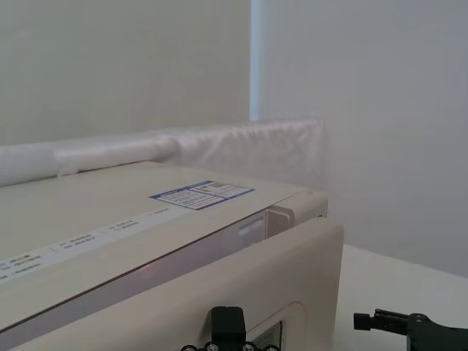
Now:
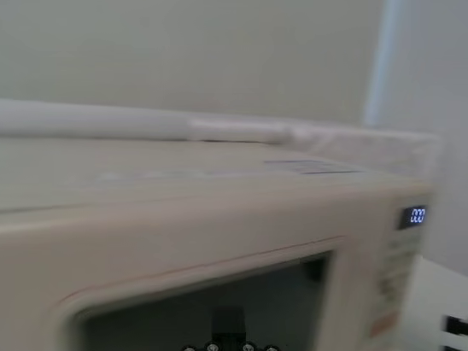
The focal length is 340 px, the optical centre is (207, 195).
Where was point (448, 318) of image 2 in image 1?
[359, 316]
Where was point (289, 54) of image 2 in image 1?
[163, 56]
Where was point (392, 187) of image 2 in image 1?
[289, 207]
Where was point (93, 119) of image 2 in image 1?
out of view
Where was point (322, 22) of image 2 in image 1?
[191, 19]
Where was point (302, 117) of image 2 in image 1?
[188, 120]
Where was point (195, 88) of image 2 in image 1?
[58, 107]
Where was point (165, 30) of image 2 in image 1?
[3, 41]
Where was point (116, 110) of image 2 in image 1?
out of view
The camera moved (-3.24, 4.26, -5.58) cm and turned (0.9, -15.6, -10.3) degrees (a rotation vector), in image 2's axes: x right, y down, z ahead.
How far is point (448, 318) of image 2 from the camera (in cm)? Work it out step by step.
Match in image 1: (359, 316)
Lens distortion: small
Without the rotation = (359, 316) rotated by (-0.9, 15.6, 10.3) degrees = (459, 383)
Parallax in y = 383 − 318 = 65 px
Pixels from centre = 383 − 195 = 188 px
Depth = (focal length × move down − pixels from centre × move ahead) ÷ parallax = (340 × 4.26 − 188 × (-5.58)) ÷ 65 = (1448.4 − (-1049.04)) ÷ 65 = 2497.44 ÷ 65 = 38.4 cm
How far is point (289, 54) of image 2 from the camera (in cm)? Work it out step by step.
Match in image 1: (163, 56)
Lens distortion: small
Without the rotation = (163, 56) rotated by (-0.9, 15.6, 10.3) degrees = (281, 63)
Parallax in y = 63 − 54 = 9 px, too small to triangulate
Estimated depth ≈ 72.6 cm
